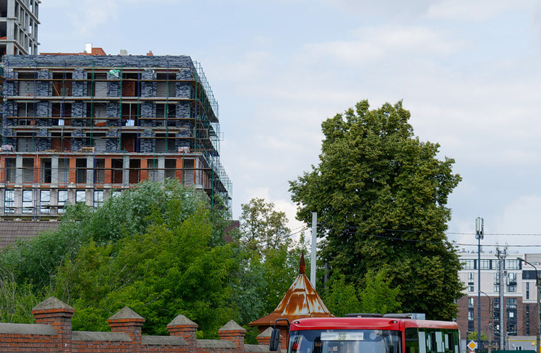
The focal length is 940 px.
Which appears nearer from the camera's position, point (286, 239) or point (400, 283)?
point (400, 283)

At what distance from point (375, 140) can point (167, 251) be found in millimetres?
22368

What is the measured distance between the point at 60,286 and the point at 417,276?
23130mm

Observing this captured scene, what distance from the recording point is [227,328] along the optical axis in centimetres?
2662

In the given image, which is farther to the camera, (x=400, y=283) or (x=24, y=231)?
(x=24, y=231)

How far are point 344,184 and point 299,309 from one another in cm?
2210

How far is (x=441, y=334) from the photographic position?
20592mm

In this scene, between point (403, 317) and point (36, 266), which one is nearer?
point (403, 317)

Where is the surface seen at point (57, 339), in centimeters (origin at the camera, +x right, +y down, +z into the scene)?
(-394, 303, 1761)

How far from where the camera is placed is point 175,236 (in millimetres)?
31727

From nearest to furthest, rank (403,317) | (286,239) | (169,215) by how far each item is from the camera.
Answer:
(403,317) → (169,215) → (286,239)

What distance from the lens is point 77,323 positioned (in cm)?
2518

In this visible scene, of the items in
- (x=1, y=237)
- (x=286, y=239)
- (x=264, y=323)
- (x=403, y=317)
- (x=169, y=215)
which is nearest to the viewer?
(x=403, y=317)

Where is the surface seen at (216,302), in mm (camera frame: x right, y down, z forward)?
(-1820, 4220, 31491)

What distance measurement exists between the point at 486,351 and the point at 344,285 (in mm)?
28934

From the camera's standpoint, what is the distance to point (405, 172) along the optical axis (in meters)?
50.6

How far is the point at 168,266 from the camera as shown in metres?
30.6

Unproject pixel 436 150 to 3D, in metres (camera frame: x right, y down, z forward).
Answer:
(9.19, -1.46, 51.76)

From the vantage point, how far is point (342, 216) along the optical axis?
165 feet

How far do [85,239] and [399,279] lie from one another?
16047 mm

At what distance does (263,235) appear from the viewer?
7719 centimetres

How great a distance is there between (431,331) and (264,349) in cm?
1028

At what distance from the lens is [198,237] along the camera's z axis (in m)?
31.1
